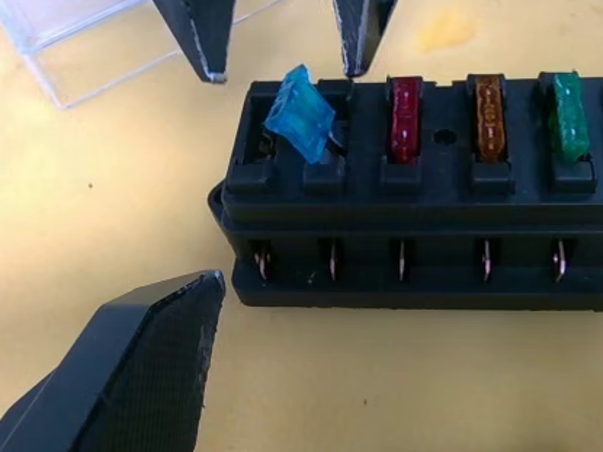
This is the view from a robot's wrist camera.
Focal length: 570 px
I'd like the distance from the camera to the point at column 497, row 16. 18.5 centimeters
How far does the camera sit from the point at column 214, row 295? 10.6 centimeters
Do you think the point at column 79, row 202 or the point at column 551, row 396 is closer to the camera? The point at column 551, row 396
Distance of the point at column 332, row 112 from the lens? 12.6 centimeters
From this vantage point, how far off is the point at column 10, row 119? 19.3 centimeters
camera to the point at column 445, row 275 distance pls 12.7 centimeters
